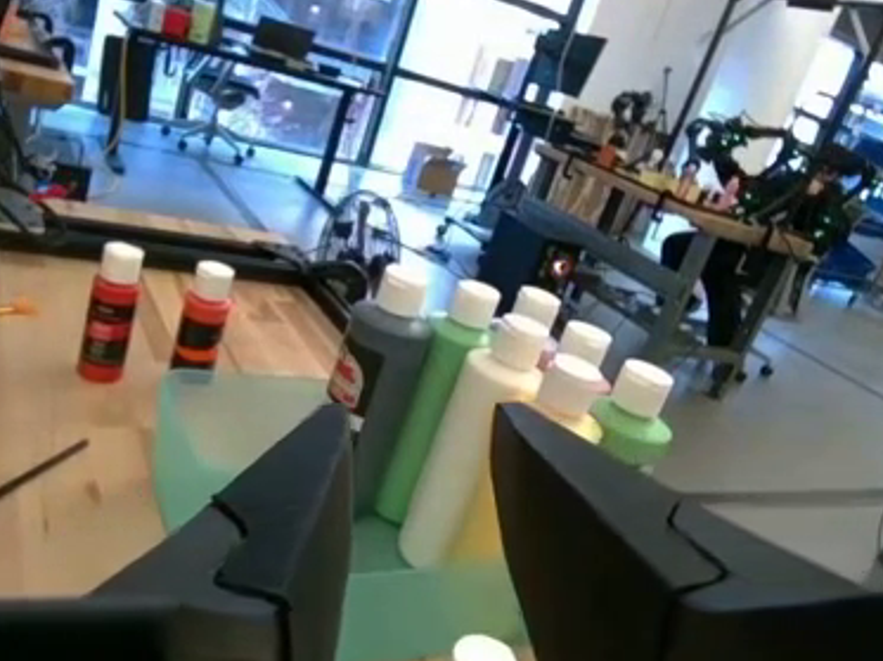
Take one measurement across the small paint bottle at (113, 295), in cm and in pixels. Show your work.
Physical size ≈ 10.4 cm
Opposite edges: (97, 382), (124, 242)
Size in the image = √((124 − 97)² + (382 − 242)²) = 143 px
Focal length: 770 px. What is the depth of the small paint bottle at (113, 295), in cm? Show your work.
Distance from the camera = focal length × physical size / size in the image = 770 × 10.4 / 143 = 56.0 cm
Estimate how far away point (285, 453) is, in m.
0.09
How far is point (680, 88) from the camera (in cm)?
506.5
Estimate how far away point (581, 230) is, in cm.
350.1
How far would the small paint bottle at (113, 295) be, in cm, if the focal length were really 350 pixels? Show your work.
Distance from the camera = focal length × physical size / size in the image = 350 × 10.4 / 143 = 25.5 cm
